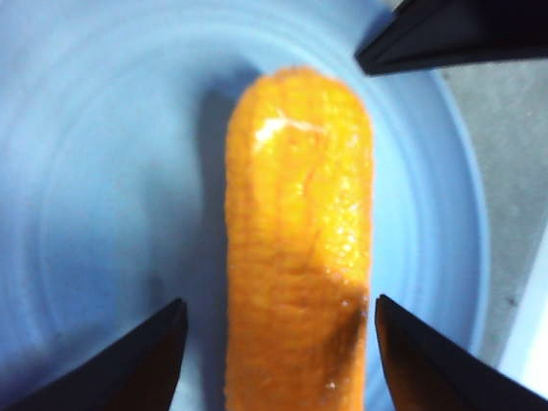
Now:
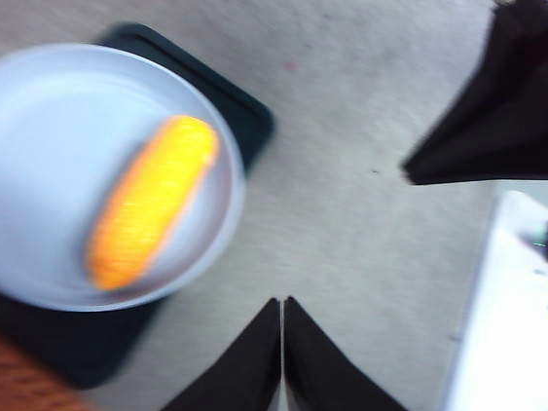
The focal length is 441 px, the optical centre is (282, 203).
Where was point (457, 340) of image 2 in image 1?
[517, 302]
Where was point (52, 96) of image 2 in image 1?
out of view
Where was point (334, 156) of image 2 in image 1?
hidden
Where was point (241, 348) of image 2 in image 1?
on the gripper
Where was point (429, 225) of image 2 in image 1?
[499, 156]
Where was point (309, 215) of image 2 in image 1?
hidden
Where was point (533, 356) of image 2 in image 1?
out of view
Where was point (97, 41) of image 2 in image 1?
out of view
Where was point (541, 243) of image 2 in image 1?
out of view
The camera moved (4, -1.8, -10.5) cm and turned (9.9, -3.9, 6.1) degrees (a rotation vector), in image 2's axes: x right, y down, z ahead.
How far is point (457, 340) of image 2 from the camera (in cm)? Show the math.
In image 1: (517, 302)
Lens distortion: small
Corrected for the turn = (517, 302) rotated by (-9.9, 3.9, -6.1) degrees = (585, 362)
Disparity in x = 585 − 457 = 128 px
Pixels from centre = 585 − 282 = 303 px
Depth = (focal length × move right − pixels from centre × move ahead) / disparity = (441 × 4 − 303 × (-10.5)) / 128 = (1764 − (-3181.5)) / 128 = 4945.5 / 128 = 38.6 cm
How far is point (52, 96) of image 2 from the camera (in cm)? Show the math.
In image 1: out of view, so can't triangulate
Depth ≈ 34.4 cm
